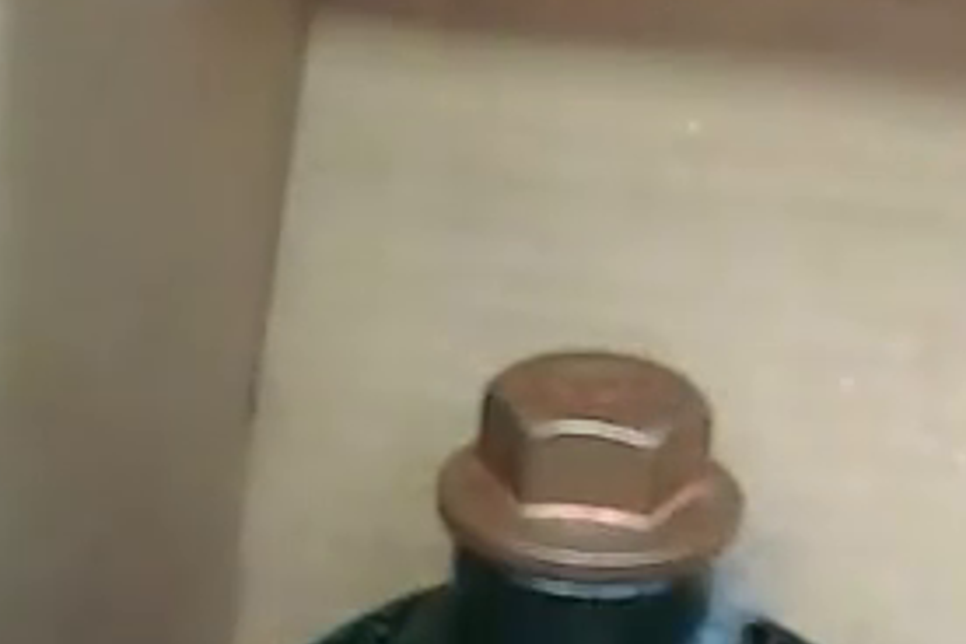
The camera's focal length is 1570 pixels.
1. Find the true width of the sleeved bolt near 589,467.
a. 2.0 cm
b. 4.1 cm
a
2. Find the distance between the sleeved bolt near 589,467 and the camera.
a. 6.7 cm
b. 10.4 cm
b
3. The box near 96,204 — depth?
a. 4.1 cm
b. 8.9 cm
b
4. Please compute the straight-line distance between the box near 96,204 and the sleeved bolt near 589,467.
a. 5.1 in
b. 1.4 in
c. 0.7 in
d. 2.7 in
b
